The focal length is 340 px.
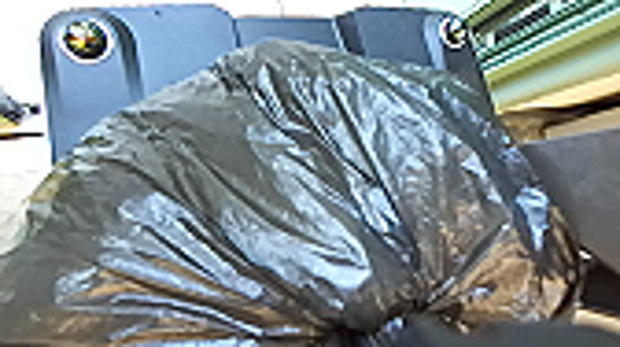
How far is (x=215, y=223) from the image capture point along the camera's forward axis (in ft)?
0.404

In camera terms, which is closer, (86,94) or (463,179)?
(463,179)

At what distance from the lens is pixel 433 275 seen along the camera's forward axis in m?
0.118

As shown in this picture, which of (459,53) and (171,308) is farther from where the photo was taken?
(459,53)

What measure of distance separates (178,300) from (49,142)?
0.371 m

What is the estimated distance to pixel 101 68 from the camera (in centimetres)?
41.3

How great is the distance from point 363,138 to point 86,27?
1.427 ft

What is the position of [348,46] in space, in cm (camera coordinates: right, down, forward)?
(6.6, -21.6, 56.7)

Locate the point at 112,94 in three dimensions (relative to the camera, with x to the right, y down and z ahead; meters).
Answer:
(-0.244, -0.098, 0.413)

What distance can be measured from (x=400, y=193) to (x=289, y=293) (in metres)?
0.053

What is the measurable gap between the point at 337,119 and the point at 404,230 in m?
0.055

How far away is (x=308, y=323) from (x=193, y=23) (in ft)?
1.533

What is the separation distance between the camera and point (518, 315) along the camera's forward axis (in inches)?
4.48

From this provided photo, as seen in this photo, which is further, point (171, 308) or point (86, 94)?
point (86, 94)

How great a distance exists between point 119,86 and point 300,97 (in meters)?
0.360

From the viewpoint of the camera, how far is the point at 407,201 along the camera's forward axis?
0.124 metres

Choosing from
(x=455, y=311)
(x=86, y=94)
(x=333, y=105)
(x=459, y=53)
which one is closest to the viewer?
(x=455, y=311)

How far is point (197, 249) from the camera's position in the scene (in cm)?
12.0

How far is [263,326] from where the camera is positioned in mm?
113

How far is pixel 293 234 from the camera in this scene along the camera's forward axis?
0.388 ft

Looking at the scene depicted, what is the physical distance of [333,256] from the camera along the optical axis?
119 mm

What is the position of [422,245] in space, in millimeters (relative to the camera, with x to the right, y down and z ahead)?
(40, 25, 119)

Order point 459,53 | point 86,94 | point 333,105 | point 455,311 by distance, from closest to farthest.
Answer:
1. point 455,311
2. point 333,105
3. point 86,94
4. point 459,53
